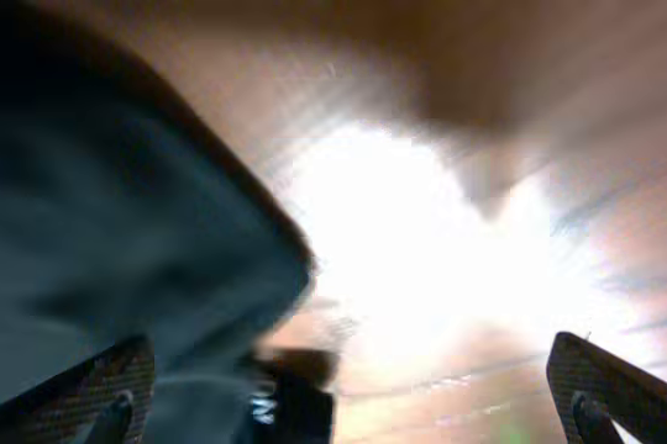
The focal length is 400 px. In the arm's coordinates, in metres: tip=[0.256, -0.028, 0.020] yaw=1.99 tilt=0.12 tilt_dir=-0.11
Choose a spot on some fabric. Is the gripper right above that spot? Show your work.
Fabric: at (120, 244)
Spot straight below the gripper: (355, 277)
Gap right in the image ≈ -0.071 m
Gap up in the image ≈ 0.011 m
Image right, in the arm's axes = (cos(yaw), sin(yaw)) = (cos(1.99), sin(1.99)) = (-0.407, 0.913)
Image up, in the arm's axes = (-sin(yaw), cos(yaw)) = (-0.913, -0.407)
Move = gap right · image right + gap up · image up = -0.071 · (-0.407, 0.913) + 0.011 · (-0.913, -0.407) = (0.019, -0.069) m
Target = tip + move = (0.256, -0.028) + (0.019, -0.069) = (0.275, -0.097) m
Distance to move = √(0.019² + (-0.069)²) = 0.072 m
Lined up (within 0.02 m)? 0.072 ≥ 0.02, so no
